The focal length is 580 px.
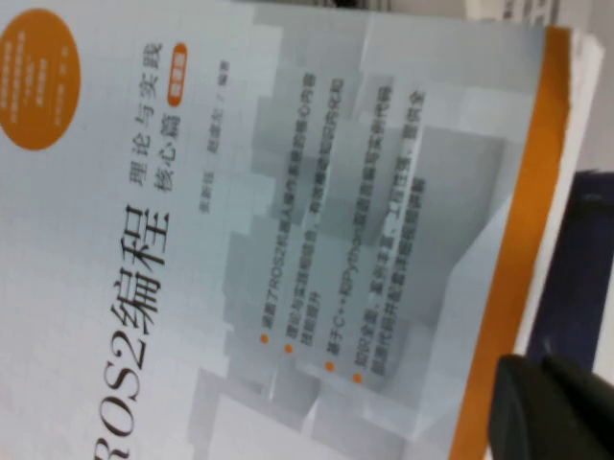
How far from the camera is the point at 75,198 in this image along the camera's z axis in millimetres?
203

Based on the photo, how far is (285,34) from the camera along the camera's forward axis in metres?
0.162

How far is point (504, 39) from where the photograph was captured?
0.136 m

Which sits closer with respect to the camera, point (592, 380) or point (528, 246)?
point (592, 380)

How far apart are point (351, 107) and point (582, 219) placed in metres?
0.092

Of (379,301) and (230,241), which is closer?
(379,301)

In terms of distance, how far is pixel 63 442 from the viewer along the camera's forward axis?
0.709 ft

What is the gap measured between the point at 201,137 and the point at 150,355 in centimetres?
7.3

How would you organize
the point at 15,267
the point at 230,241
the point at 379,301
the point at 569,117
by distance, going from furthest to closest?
the point at 15,267 > the point at 230,241 > the point at 379,301 > the point at 569,117

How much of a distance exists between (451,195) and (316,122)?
42 millimetres

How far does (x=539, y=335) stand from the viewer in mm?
201

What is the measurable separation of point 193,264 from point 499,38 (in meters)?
0.106

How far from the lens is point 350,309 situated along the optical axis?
158 mm

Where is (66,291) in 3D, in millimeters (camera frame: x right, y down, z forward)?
(-85, 17, 208)

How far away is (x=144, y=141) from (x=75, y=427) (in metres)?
0.108

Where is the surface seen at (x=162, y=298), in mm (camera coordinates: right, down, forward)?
(-46, 18, 188)

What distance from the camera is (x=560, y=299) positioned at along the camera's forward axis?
0.198 metres

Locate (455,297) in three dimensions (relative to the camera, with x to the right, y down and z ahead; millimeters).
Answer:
(37, 14, 145)

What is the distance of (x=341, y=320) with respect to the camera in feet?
0.523

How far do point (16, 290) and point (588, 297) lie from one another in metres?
0.203

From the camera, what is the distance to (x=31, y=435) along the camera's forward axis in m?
0.225

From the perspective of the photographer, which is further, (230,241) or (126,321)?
(126,321)

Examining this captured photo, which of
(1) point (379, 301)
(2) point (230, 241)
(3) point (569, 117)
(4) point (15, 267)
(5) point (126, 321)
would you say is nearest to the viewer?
(3) point (569, 117)
